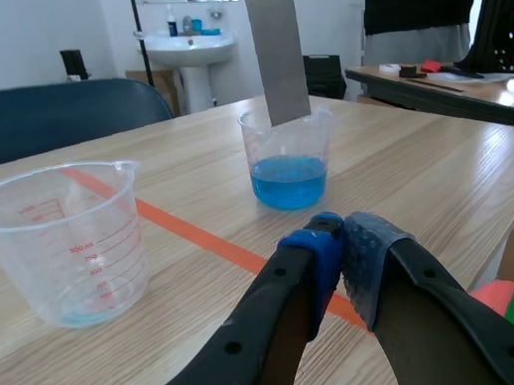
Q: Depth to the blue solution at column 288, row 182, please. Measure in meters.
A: 0.375 meters or so.
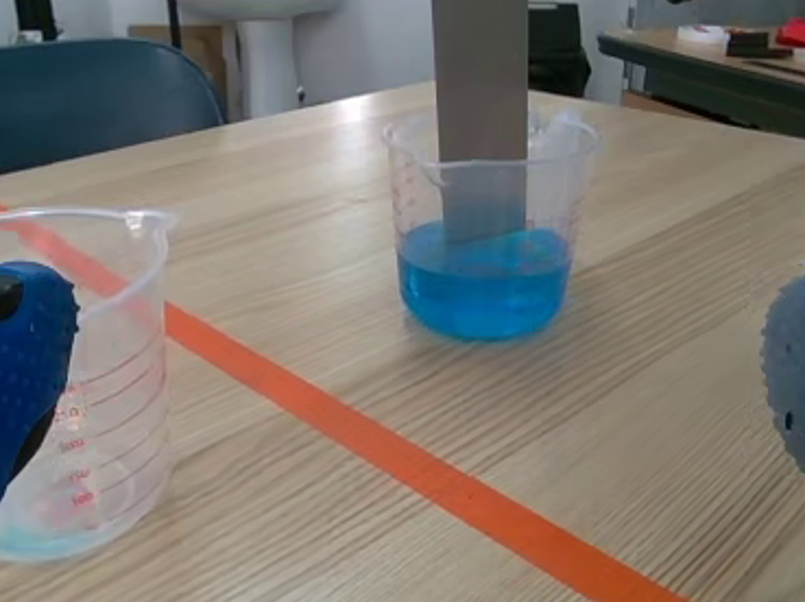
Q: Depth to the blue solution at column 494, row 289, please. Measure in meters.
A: 0.366 meters or so.
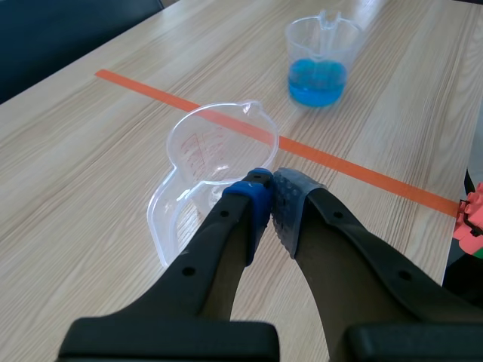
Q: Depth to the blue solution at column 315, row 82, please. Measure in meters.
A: 0.369 meters or so.
